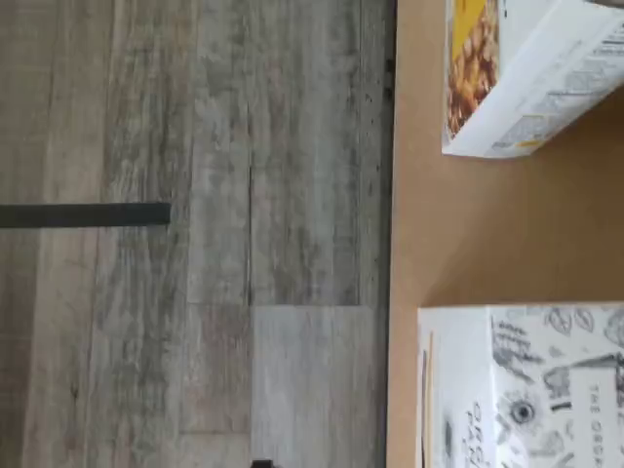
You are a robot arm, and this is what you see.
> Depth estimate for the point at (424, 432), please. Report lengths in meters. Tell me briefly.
The z-distance from the camera to the point at (424, 432) is 0.332 m.
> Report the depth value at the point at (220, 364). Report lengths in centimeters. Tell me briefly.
Measured from the camera, the point at (220, 364) is 45.1 cm away.
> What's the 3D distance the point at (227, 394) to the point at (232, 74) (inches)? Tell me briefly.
The point at (227, 394) and the point at (232, 74) sit about 10.0 in from each other.
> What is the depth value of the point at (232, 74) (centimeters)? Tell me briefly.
Along the camera's viewing axis, the point at (232, 74) is 47.9 cm out.
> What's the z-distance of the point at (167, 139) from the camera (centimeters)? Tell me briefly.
The point at (167, 139) sits 47.3 cm from the camera.
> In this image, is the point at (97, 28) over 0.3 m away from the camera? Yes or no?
yes
